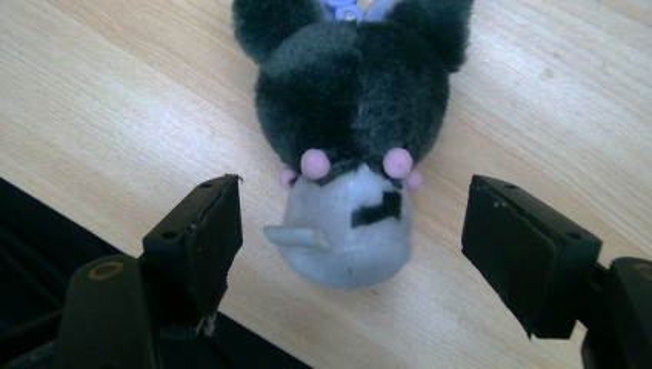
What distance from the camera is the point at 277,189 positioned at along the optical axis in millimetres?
163

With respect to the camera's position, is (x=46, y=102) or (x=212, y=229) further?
(x=46, y=102)

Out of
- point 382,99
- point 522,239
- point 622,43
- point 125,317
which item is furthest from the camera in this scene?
point 622,43

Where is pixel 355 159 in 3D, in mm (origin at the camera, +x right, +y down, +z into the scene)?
(11, -9, 114)

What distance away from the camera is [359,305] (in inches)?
6.65

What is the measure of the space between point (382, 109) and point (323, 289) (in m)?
0.100

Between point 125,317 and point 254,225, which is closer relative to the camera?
point 125,317

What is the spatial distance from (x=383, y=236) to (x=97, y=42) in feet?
0.532

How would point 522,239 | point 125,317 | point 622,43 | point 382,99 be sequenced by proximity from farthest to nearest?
1. point 622,43
2. point 382,99
3. point 522,239
4. point 125,317

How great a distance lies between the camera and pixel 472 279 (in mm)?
162

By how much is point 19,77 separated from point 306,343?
0.650 ft

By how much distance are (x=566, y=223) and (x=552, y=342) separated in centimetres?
13.0

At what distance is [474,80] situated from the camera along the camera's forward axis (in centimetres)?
14.8

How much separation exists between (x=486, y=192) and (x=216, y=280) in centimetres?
7.5

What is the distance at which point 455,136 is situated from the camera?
15.2 cm

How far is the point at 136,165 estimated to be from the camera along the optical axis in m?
0.167

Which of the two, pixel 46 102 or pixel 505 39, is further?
pixel 46 102

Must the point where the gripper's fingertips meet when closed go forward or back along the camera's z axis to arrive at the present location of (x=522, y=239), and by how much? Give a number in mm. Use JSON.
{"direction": "back", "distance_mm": 36}

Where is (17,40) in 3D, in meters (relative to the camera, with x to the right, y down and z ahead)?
(-0.150, -0.071, 0.163)

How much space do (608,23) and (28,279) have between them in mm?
333

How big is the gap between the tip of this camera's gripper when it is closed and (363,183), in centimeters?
1.0

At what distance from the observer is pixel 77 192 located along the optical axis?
0.173 meters

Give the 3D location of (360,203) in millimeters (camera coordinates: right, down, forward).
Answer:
(12, 6, 112)

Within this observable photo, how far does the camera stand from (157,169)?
0.547 feet

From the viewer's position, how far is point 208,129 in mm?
162

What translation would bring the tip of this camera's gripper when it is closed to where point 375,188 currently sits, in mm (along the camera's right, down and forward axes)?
(9, -7, 2)

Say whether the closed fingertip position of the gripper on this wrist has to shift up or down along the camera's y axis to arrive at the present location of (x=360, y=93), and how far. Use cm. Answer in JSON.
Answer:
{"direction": "up", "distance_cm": 3.8}
